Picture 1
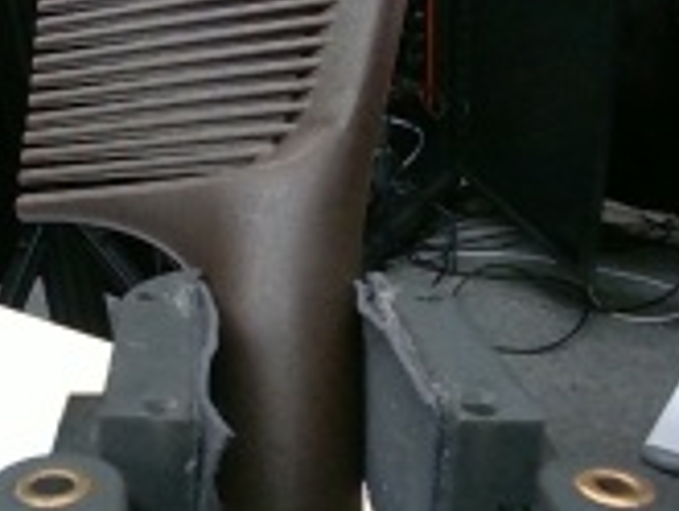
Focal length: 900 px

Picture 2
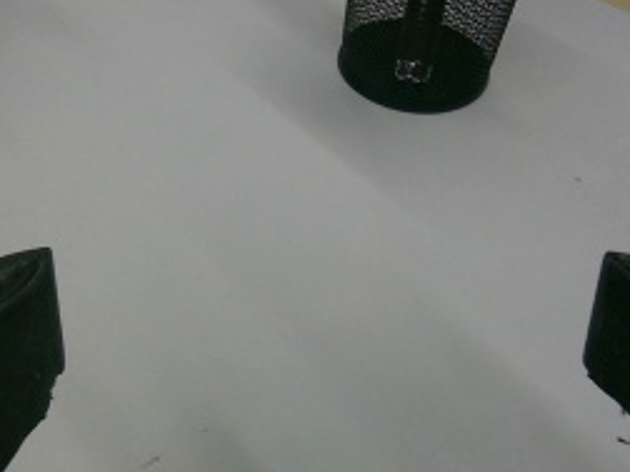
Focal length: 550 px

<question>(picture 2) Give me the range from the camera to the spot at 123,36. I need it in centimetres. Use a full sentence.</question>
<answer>From the lens, the spot at 123,36 is about 31.2 centimeters away.</answer>
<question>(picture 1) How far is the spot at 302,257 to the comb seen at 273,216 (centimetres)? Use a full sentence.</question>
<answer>Between the spot at 302,257 and the comb seen at 273,216, the distance is 0.5 centimeters.</answer>
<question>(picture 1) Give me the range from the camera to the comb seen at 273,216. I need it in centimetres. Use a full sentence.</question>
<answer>Relative to the camera, the comb seen at 273,216 sits at a depth of 8.7 centimeters.</answer>
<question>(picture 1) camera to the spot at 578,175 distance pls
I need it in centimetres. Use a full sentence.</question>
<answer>Measured from the camera, the spot at 578,175 is 159.5 centimeters away.</answer>
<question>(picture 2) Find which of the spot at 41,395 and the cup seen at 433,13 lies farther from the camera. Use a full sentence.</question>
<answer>Of the spot at 41,395 and the cup seen at 433,13, the more remote from the camera is the cup seen at 433,13.</answer>
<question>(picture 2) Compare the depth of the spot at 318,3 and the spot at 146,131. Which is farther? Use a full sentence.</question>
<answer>Looking at the spot at 318,3 and the spot at 146,131, the one further back is the spot at 318,3.</answer>
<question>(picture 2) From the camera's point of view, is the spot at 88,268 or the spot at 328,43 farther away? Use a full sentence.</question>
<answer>Comparing the spot at 328,43 with the spot at 88,268, the object at greater depth is the spot at 328,43.</answer>
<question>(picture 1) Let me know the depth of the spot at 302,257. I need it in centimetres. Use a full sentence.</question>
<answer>The range from the camera to the spot at 302,257 is 8.9 centimeters.</answer>
